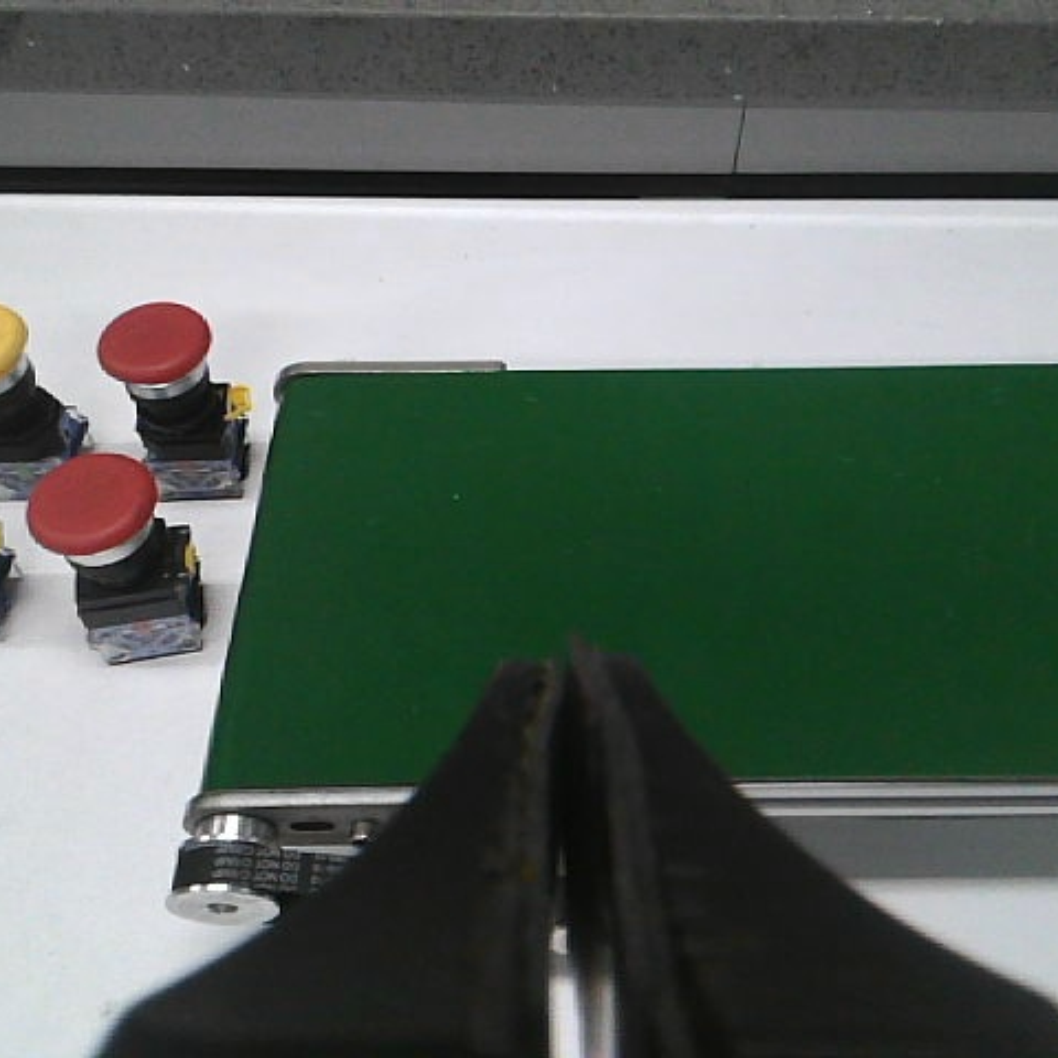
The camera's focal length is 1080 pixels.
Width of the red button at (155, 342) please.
approximately 3.7 cm
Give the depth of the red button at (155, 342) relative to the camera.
approximately 37.2 cm
